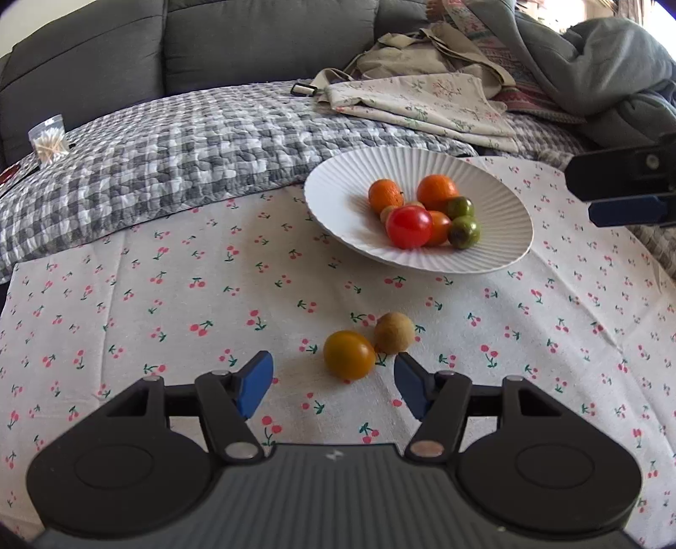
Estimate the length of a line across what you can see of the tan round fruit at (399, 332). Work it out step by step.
True size ≈ 2.7 cm
Opposite edges: (373, 335), (415, 331)
Size in pixels = √((415 - 373)² + (335 - 331)²) = 42 px
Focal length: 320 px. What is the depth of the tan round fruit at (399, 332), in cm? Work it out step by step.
Depth = focal length × true size / size in pixels = 320 × 2.7 / 42 = 20.6 cm
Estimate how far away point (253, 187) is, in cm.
33.0
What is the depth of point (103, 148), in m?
0.318
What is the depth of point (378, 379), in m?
0.191
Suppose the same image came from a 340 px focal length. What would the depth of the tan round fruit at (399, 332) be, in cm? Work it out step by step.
Depth = focal length × true size / size in pixels = 340 × 2.7 / 42 = 21.9 cm
